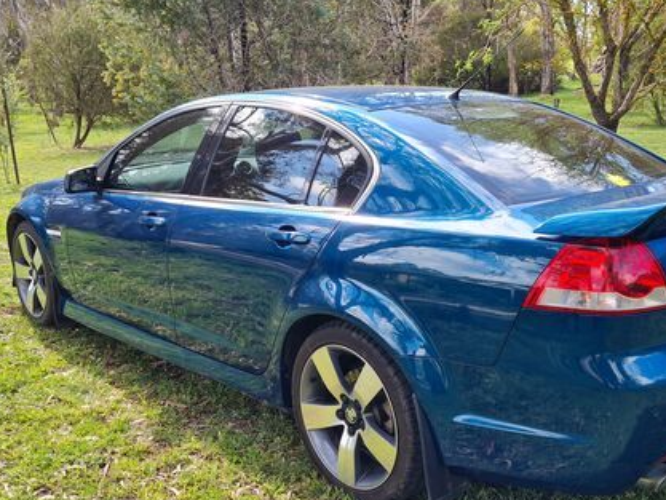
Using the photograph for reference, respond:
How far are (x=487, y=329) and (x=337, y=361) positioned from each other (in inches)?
29.3

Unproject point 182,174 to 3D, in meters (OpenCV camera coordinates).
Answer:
(-0.73, -0.37, 3.49)

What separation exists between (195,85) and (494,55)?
321 inches

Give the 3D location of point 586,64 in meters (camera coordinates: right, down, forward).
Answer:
(2.01, -1.46, 5.36)

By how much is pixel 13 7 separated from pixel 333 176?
151 ft

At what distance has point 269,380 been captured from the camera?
297cm

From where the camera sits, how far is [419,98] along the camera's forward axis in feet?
10.4

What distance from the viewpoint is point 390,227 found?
2422mm

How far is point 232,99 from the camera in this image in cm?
342

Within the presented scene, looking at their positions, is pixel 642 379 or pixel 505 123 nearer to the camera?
pixel 642 379

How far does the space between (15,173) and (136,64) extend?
2991 mm

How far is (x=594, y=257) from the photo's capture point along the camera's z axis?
194 centimetres

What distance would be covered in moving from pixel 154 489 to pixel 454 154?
1799 mm

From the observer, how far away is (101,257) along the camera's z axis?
3.86 m

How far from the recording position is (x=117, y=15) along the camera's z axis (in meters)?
12.2

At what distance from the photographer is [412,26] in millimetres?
19804

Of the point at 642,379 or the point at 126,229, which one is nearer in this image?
the point at 642,379

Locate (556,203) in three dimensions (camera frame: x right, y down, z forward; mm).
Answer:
(767, -159, 2331)

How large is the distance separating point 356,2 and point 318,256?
12.4 m

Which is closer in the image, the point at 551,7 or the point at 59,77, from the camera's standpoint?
the point at 551,7

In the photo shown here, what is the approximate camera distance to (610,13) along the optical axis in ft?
15.8

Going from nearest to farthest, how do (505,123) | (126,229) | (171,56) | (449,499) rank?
(449,499) → (505,123) → (126,229) → (171,56)

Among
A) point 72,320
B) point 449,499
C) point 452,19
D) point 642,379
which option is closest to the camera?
point 642,379
